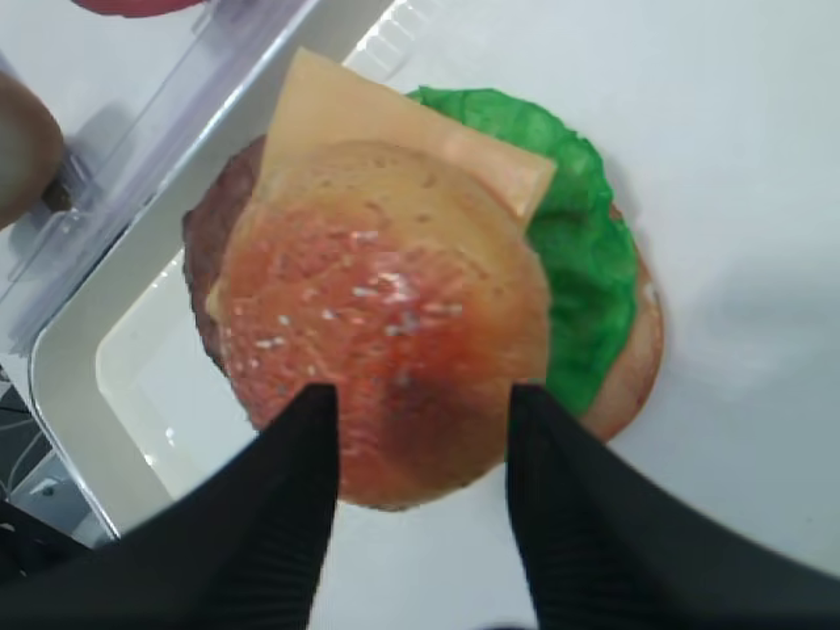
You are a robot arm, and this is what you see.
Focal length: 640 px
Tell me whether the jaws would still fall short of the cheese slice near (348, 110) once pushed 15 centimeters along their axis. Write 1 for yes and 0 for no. 0
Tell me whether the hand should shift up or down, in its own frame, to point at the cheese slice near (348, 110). up
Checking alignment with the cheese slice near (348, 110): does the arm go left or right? left
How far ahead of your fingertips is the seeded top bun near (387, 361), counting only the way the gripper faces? roughly 0.009 meters
